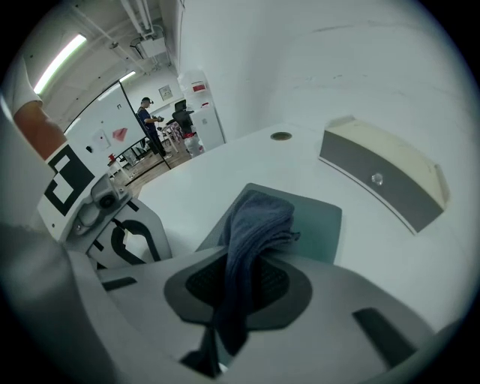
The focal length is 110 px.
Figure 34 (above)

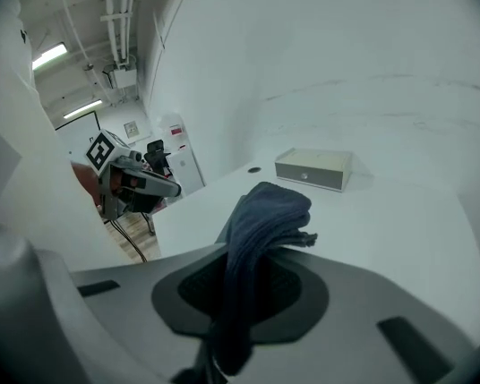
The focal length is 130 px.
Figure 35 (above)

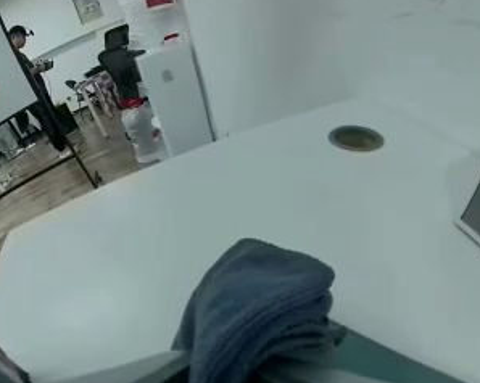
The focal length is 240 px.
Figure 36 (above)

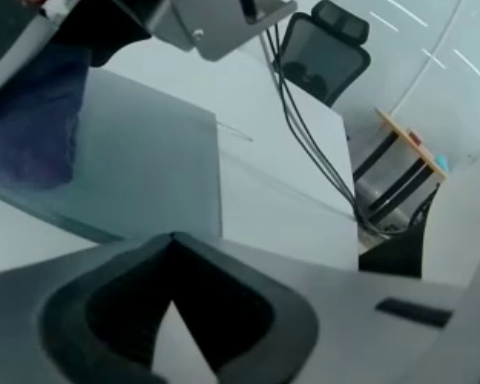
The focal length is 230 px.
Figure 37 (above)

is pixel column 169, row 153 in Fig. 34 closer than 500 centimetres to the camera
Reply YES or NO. YES
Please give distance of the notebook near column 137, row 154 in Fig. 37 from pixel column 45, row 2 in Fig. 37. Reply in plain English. Close to 10.1 centimetres.
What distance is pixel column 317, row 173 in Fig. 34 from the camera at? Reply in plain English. 18.6 centimetres, roughly.
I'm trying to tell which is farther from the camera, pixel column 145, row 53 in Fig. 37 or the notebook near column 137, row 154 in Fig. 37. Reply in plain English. pixel column 145, row 53 in Fig. 37
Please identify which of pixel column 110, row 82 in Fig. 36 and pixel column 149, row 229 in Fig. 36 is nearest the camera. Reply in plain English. The nearer one is pixel column 149, row 229 in Fig. 36.
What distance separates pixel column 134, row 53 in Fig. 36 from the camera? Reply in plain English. Close to 113.5 centimetres.
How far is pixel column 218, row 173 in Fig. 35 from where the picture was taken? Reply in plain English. Looks like 122.6 centimetres.
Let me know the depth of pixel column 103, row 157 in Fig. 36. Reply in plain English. Its depth is about 223.1 centimetres.
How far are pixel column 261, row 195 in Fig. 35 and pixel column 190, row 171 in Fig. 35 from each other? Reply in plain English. That's roughly 157.7 centimetres.
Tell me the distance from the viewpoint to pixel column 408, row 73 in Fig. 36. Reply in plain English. Around 28.2 centimetres.
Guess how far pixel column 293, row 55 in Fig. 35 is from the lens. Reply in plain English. About 31.2 centimetres from the camera.
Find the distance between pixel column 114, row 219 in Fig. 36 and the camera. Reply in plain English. Pixel column 114, row 219 in Fig. 36 sits about 23.9 centimetres away.
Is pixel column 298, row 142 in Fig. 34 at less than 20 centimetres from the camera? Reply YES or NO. NO
